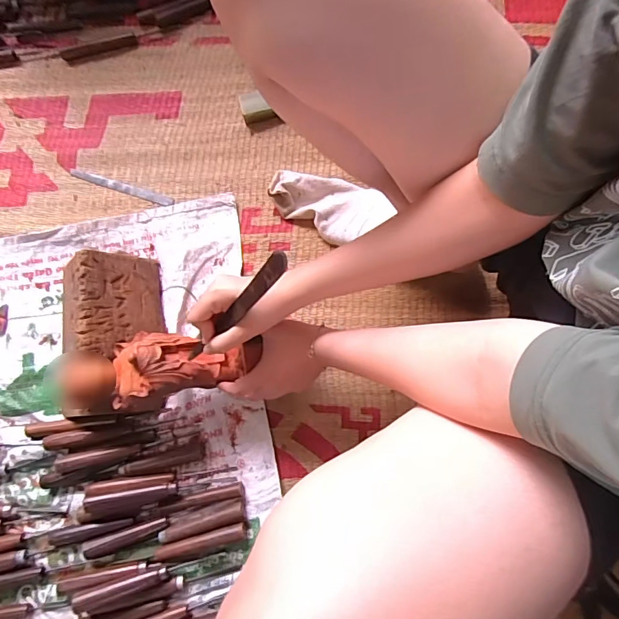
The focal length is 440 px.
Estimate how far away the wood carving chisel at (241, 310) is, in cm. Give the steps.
Edges: (285, 254), (190, 359)
Actual size ~ 14.7 cm
Apparent size = sqrt((285 - 190)**2 + (359 - 254)**2) = 142 px
Distance = focal length * actual size / apparent size = 440 * 14.7 / 142 = 45.5 cm
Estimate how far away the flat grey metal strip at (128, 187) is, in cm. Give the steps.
Edges: (70, 171), (174, 204)
Actual size ~ 16.1 cm
Apparent size = sqrt((174 - 70)**2 + (204 - 171)**2) = 109 px
Distance = focal length * actual size / apparent size = 440 * 16.1 / 109 = 65.0 cm
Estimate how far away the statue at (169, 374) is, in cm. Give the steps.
Edges: (59, 395), (262, 339)
Actual size ~ 24.7 cm
Apparent size = sqrt((262 - 59)**2 + (395 - 339)**2) = 211 px
Distance = focal length * actual size / apparent size = 440 * 24.7 / 211 = 51.5 cm
